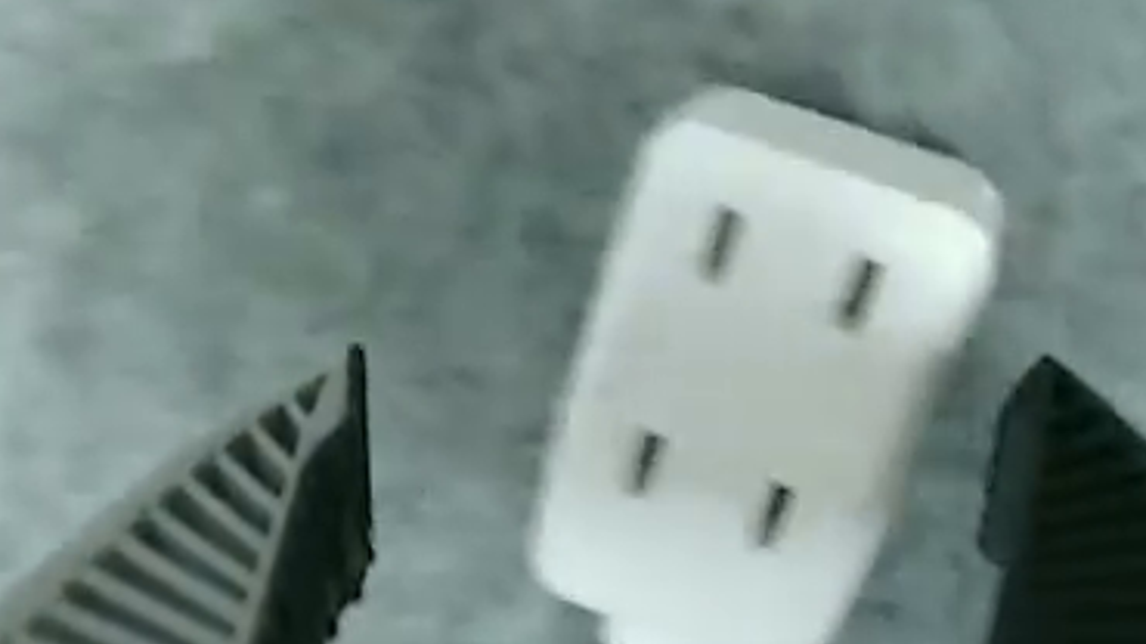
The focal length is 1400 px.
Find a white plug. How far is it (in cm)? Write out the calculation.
Position in the image: (800, 267)
Opposite edges: (581, 345), (908, 454)
Size in pixels = √((908 − 581)² + (454 − 345)²) = 345 px
True size ≈ 3.0 cm
Distance from the camera = focal length × true size ÷ size in pixels = 1400 × 3.0 ÷ 345 = 12.2 cm
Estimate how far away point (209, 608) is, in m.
0.09
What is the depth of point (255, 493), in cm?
10.3
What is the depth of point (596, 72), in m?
0.13
